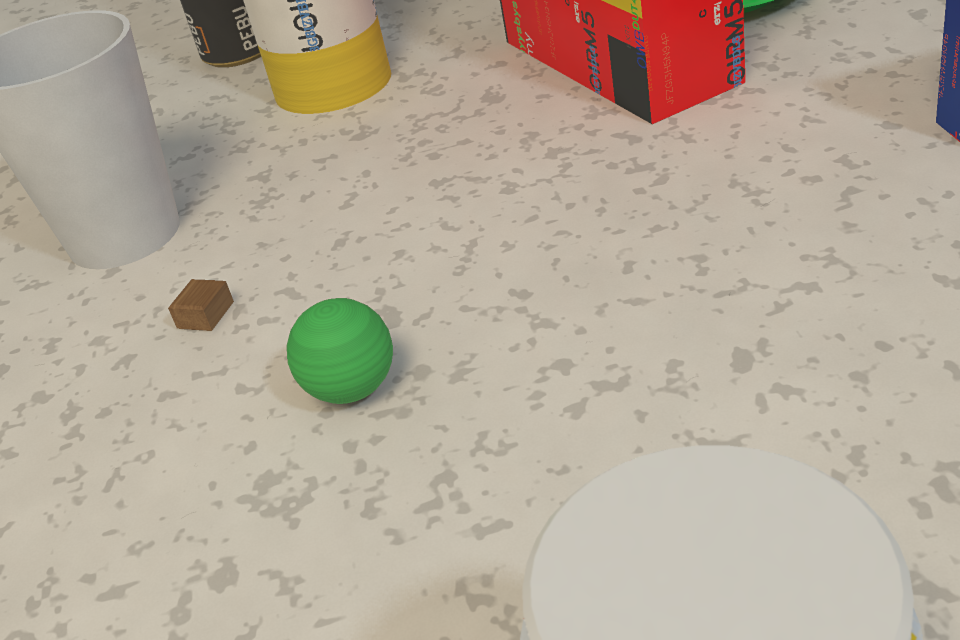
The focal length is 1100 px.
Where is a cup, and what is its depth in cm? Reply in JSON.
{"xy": [86, 137], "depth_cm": 52.3}
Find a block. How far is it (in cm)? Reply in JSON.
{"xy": [201, 304], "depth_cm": 50.5}
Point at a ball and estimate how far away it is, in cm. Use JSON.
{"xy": [339, 350], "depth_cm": 42.7}
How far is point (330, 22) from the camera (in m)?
0.644
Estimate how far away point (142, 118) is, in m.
0.546
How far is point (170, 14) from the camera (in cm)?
86.3
